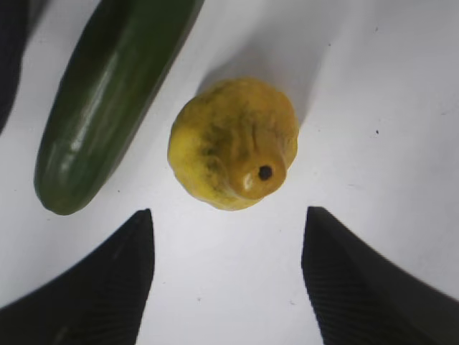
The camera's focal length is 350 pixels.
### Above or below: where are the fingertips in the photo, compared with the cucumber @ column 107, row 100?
below

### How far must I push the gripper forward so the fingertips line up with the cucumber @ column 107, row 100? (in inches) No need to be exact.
4 in

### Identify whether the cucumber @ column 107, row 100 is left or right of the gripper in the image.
left

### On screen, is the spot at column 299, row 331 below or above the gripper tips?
below

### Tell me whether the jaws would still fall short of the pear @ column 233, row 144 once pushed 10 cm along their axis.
no

